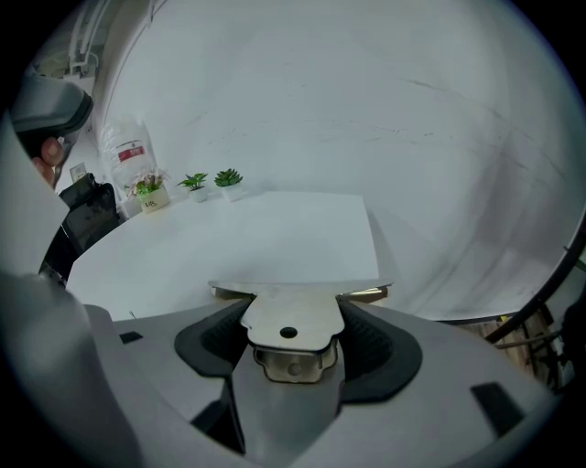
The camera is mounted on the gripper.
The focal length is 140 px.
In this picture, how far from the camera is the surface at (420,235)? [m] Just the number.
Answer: 0.36
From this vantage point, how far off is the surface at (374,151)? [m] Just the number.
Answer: 0.30
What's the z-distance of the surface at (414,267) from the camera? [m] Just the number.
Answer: 0.43
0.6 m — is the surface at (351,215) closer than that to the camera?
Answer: Yes
